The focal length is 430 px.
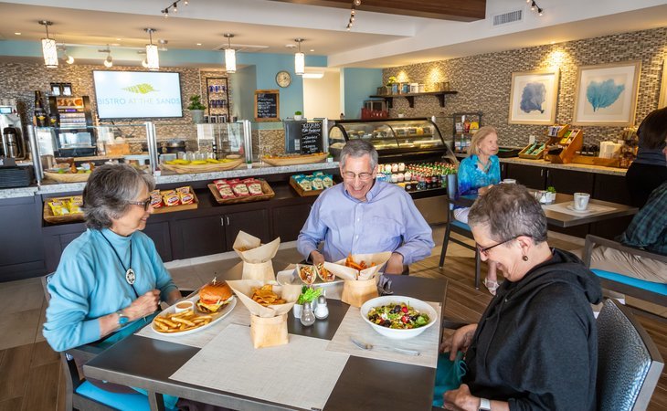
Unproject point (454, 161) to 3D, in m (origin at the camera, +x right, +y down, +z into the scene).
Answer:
(1.73, -0.63, 6.13)

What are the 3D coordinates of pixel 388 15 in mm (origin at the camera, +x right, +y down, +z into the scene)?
(779, -2684, 6051)

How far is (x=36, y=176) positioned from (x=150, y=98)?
559 cm

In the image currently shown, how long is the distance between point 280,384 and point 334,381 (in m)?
0.15

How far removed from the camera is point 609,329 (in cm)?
138

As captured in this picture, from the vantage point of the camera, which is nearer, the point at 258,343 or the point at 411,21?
the point at 258,343

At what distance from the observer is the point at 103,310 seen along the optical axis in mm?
1739

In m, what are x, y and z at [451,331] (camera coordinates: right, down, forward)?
(0.87, 0.93, 3.16)

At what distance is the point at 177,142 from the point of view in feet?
16.0

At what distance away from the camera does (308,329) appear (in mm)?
1562

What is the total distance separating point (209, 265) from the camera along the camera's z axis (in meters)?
4.56

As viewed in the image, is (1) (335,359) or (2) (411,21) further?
(2) (411,21)

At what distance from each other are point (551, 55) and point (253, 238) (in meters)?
5.69

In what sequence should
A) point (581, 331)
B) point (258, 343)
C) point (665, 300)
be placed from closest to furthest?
point (581, 331) < point (258, 343) < point (665, 300)

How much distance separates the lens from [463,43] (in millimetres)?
5977

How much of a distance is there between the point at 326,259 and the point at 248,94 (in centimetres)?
733

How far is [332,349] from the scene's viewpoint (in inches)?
55.6

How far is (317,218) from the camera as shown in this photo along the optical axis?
2.66m

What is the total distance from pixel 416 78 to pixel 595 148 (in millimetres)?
3998

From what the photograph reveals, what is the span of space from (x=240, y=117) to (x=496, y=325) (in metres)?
9.11

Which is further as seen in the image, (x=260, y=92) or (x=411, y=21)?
(x=260, y=92)

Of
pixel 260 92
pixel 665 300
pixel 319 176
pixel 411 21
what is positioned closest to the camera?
pixel 665 300

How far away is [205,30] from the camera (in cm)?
595
